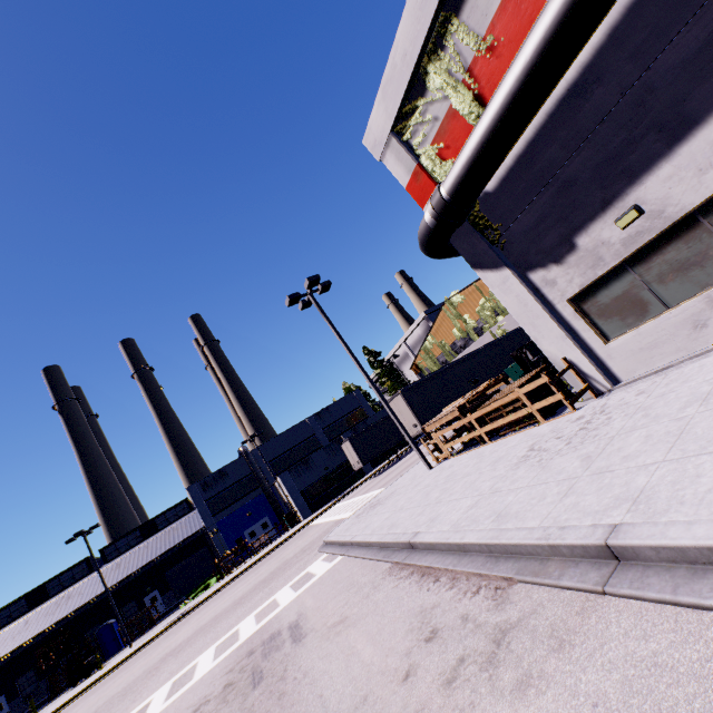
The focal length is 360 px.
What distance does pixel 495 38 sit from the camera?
826 cm

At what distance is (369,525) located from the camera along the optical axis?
495 inches

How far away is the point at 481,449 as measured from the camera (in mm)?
12188

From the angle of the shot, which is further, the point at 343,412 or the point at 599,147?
the point at 343,412

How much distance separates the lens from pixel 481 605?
465 cm

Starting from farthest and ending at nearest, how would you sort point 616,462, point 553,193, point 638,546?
point 553,193 → point 616,462 → point 638,546

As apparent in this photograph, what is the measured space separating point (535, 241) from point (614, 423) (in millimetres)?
5142

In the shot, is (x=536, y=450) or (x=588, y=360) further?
(x=588, y=360)

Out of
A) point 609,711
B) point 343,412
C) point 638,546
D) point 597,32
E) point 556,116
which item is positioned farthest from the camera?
point 343,412

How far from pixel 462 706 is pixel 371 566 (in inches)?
240

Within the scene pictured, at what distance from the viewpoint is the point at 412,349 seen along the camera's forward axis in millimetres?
70062

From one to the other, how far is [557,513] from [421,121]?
10.8m

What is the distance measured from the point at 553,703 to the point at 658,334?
322 inches

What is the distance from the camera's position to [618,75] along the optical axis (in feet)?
22.6

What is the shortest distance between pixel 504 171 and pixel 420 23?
4.35 m

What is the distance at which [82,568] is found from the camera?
42781 mm

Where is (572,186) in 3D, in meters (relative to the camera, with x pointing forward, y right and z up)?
(8.27, 5.00, 3.94)

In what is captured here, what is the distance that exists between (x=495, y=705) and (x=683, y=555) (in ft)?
7.01

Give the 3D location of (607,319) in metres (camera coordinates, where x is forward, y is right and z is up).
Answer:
(8.98, 6.33, 0.94)

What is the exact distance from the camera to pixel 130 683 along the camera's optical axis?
1559 centimetres

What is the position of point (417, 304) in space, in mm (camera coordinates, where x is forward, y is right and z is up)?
(72375, 12326, 10517)

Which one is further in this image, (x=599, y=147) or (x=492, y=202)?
(x=492, y=202)

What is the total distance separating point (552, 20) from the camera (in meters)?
6.34
